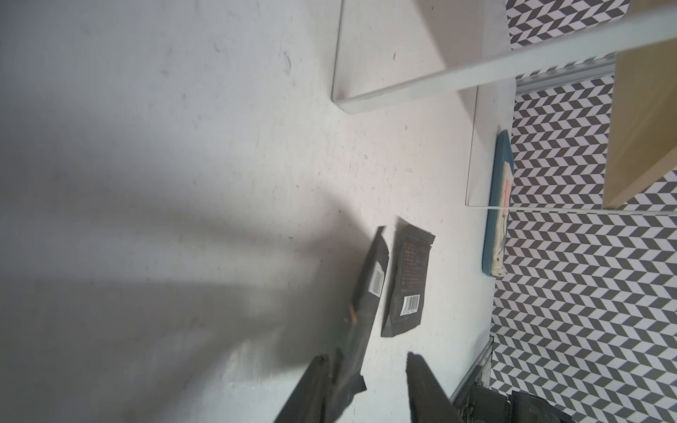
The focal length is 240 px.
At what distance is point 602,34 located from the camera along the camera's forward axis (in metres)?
0.066

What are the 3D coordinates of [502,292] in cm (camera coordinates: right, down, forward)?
(45.3, 19.4, 72.5)

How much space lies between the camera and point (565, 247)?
648 mm

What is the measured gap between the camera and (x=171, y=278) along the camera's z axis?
7.8cm

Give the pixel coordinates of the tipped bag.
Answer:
(365, 293)

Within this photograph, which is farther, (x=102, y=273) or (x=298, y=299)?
(x=298, y=299)

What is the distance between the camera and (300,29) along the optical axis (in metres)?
0.108

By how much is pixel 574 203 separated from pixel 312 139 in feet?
2.668

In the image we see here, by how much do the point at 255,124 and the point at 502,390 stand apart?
0.924 meters

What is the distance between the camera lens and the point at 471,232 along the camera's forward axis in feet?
1.440

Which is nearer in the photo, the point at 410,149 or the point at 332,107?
the point at 332,107

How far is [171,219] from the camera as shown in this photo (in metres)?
0.076

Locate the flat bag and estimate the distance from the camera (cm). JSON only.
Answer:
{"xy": [406, 286], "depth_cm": 21.2}

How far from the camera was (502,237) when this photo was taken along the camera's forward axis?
1.863ft

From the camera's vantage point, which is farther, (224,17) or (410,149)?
(410,149)

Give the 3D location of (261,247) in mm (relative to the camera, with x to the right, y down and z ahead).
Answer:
(-41, 10, 103)

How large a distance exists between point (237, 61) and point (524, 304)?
0.855m

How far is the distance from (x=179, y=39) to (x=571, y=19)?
30.04 inches

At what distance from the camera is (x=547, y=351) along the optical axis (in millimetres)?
651
